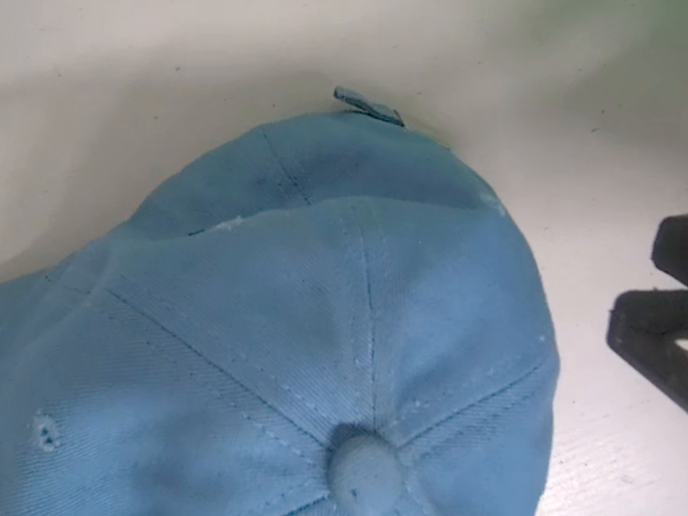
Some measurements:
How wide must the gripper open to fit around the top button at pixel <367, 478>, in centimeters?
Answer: 1.7
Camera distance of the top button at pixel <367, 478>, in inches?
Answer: 5.3
